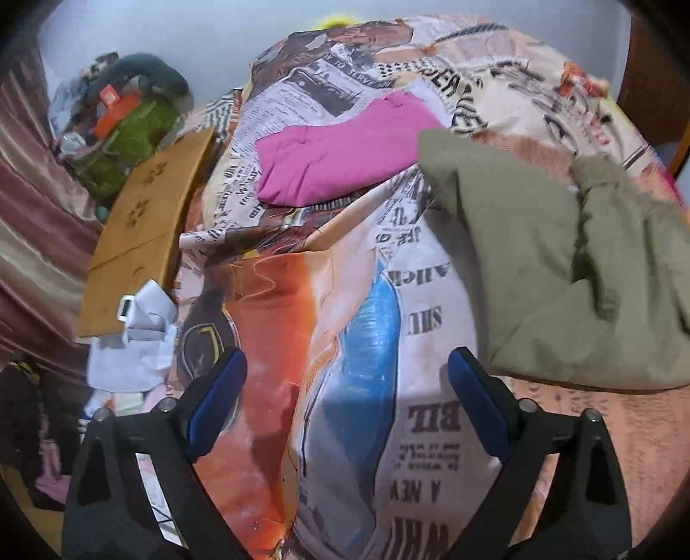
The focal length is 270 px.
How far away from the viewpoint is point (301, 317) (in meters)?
0.231

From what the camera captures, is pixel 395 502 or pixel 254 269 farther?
pixel 254 269

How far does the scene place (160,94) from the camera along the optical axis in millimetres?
905

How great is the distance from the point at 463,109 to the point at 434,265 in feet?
0.729

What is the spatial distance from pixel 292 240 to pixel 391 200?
107 millimetres

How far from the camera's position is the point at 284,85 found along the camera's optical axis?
1.374 feet

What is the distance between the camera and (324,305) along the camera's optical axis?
9.11 inches

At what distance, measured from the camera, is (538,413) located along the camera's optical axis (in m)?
0.058

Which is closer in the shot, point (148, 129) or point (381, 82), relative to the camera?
point (381, 82)

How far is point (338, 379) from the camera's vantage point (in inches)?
6.28

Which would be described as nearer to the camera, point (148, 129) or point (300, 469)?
point (300, 469)

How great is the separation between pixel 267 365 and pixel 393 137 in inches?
11.33

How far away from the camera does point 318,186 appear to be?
29.4 centimetres

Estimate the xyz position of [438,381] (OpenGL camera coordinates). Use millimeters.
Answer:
(50, -56, -129)

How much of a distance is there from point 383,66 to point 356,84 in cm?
7.6

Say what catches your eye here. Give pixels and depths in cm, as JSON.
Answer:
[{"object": "flat wooden board", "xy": [142, 224], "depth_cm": 40.9}, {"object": "pants", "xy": [561, 267], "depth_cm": 11.0}]

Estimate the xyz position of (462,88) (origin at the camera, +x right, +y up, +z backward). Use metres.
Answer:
(0.158, 0.258, -0.265)

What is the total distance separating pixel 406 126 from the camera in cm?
28.8
